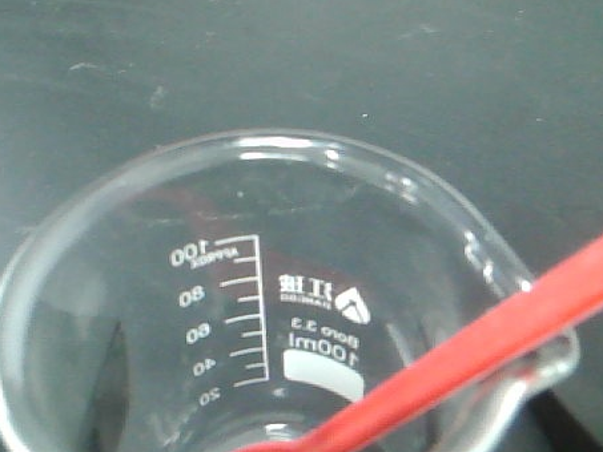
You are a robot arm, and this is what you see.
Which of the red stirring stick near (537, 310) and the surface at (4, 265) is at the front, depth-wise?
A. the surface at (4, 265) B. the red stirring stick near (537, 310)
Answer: B
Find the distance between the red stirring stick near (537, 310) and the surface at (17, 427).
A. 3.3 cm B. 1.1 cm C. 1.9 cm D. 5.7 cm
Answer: D
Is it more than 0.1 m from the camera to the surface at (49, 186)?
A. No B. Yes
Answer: B
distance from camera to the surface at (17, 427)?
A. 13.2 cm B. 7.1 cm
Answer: B
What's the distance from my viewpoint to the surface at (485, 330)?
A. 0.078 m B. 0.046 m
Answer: A
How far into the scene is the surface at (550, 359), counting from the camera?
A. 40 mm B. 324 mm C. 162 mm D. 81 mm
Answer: D
